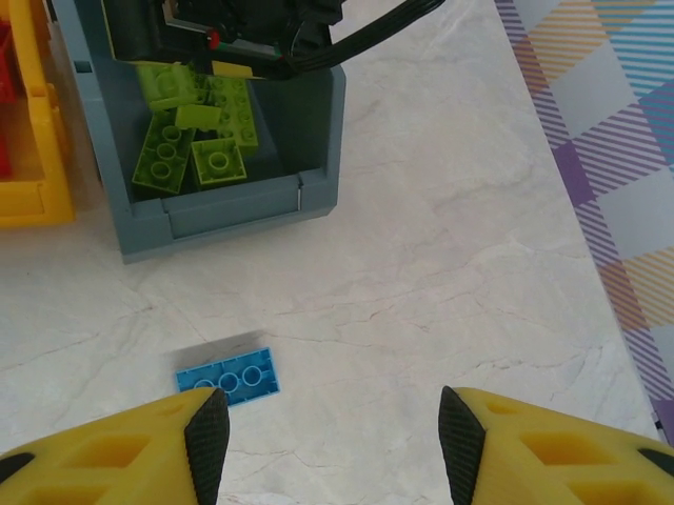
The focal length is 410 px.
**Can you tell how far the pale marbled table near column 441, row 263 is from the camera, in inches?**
The depth is 15.6 inches.

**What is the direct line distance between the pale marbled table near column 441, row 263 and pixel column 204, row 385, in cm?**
Approximately 24.0 centimetres.

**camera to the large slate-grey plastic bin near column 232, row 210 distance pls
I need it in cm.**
That's 27.4 centimetres.

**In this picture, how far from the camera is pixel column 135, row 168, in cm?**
About 30.7 centimetres from the camera.

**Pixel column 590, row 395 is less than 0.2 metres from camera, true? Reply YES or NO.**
NO.

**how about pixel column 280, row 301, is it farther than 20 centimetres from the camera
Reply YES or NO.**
YES.

